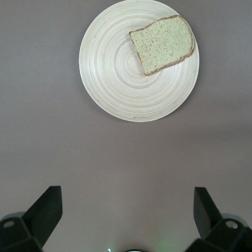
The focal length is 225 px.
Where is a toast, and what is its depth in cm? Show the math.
Pixel: (162, 45)
Endpoints: (137, 54), (192, 31)
Apparent size = √((192 - 137)² + (54 - 31)²) = 60 px
Real size ≈ 14.3 cm
Depth = focal length · real size / apparent size = 225 · 14.3 / 60 = 53.6 cm
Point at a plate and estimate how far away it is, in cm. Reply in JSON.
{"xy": [117, 78], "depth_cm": 59.8}
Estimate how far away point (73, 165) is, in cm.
65.3
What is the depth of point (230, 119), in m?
0.618
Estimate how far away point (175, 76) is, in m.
0.583
